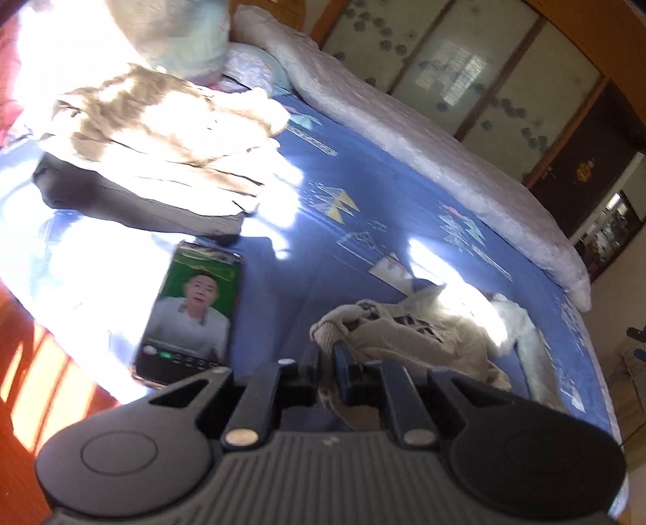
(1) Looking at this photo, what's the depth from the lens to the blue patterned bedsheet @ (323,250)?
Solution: That's 425 millimetres.
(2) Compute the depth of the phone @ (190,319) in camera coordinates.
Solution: Looks like 246 millimetres.
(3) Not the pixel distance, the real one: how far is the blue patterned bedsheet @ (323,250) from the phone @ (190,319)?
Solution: That's roughly 225 millimetres.
